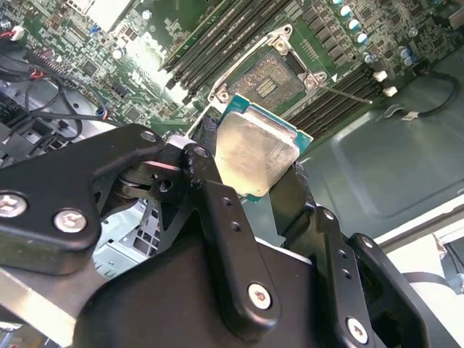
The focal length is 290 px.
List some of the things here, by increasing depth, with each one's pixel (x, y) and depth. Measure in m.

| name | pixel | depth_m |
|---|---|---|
| black cable | [456, 85] | 0.234 |
| black cable | [20, 117] | 0.246 |
| black cable | [27, 122] | 0.249 |
| black cable | [43, 143] | 0.250 |
| black RAM slot | [256, 27] | 0.252 |
| black RAM slot | [220, 46] | 0.261 |
| black RAM slot | [180, 64] | 0.269 |
| green motherboard | [156, 64] | 0.274 |
| metal CPU socket | [270, 83] | 0.279 |
| black cable | [42, 114] | 0.281 |
| black cable | [78, 123] | 0.297 |
| black RAM slot | [325, 113] | 0.297 |
| black cable | [449, 247] | 0.439 |

